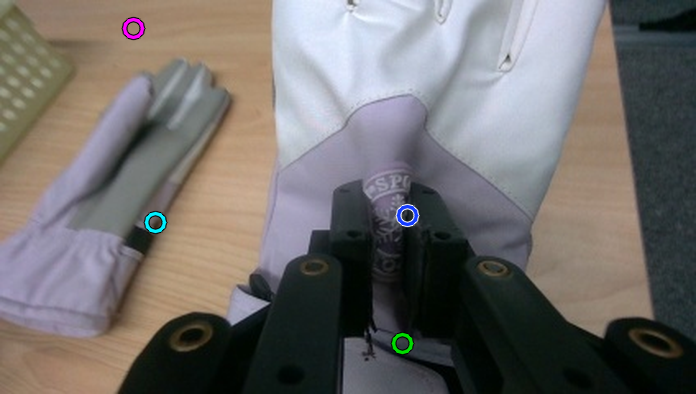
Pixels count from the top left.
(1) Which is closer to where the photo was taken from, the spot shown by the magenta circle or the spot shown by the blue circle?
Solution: the spot shown by the blue circle
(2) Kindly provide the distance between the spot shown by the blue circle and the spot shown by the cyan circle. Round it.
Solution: 24 cm
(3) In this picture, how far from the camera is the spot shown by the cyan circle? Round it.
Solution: 27 cm
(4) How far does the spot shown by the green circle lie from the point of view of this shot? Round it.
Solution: 10 cm
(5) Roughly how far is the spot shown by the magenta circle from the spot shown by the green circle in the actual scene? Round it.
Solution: 50 cm
